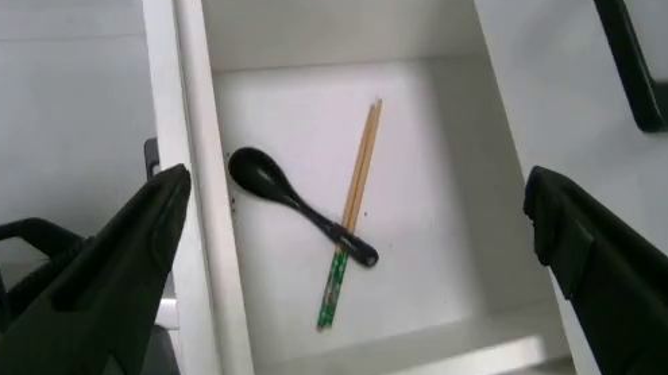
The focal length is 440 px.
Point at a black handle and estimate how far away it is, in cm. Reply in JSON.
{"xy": [363, 252], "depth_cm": 41.8}
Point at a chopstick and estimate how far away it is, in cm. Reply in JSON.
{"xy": [369, 134], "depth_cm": 45.8}
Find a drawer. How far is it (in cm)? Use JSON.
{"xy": [288, 41], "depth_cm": 41.4}
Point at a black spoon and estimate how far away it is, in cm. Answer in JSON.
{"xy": [258, 176], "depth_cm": 42.2}
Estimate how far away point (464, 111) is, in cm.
48.5
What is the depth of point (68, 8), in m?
0.830
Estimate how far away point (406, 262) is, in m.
0.438
